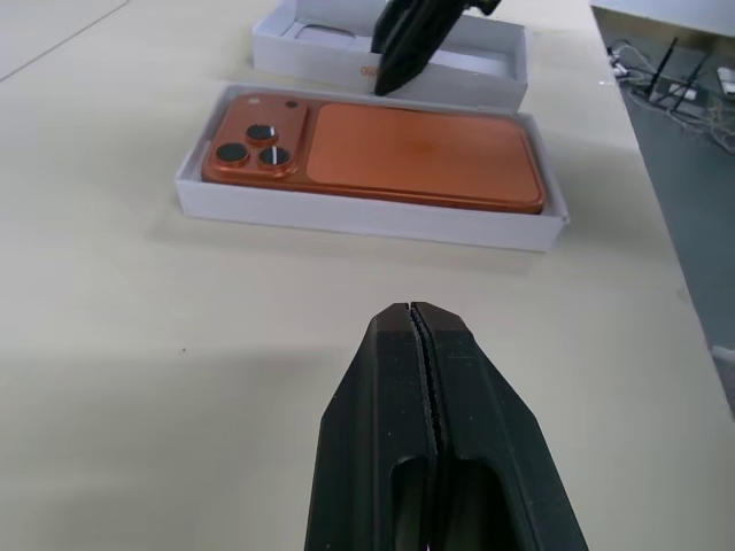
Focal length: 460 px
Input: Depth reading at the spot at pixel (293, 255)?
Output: about 20.3 cm
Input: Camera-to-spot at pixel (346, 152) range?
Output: about 21.0 cm
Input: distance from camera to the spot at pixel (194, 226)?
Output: about 21.0 cm
